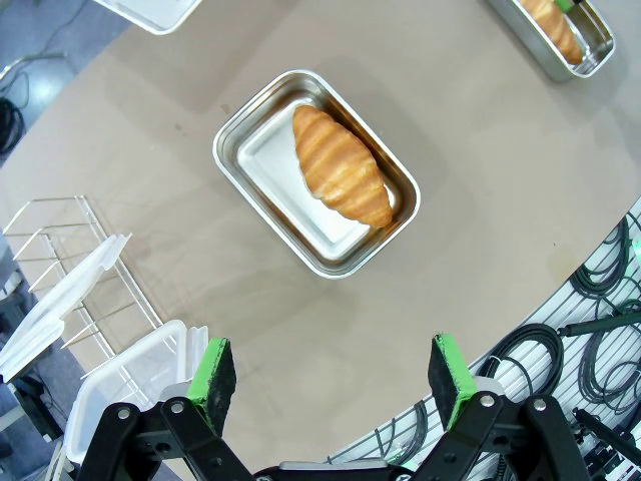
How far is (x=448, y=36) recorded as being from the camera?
0.362m

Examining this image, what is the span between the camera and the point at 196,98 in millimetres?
373

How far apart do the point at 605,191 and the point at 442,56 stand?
0.282 meters

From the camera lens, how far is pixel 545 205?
0.379m

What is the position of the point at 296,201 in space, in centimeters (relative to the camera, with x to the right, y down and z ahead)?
(-2.5, -4.1, 38.2)

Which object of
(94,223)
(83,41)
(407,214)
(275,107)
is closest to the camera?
(407,214)

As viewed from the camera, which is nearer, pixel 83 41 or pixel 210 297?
pixel 210 297

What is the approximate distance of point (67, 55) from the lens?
3.950 feet

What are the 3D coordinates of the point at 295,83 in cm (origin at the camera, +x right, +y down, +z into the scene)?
(-2.4, -15.4, 33.3)

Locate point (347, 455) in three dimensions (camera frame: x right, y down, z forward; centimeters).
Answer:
(4.5, 37.1, 55.3)

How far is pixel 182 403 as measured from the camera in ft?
0.302

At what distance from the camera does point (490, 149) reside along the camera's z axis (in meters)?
0.375

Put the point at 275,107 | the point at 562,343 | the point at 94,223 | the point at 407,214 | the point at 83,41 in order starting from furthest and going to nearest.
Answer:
the point at 83,41 → the point at 562,343 → the point at 94,223 → the point at 275,107 → the point at 407,214

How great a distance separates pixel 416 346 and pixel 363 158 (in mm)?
219

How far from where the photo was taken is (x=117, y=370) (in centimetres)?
36.1

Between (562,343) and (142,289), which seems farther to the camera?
(562,343)

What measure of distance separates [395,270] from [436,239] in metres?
0.056

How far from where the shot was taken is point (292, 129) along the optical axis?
1.185 feet

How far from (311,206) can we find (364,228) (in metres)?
0.060

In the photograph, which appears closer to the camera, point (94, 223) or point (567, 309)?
point (94, 223)

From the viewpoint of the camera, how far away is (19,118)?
124.7 cm

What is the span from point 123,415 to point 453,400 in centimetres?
9.8

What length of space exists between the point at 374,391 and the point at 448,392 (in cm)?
32.4
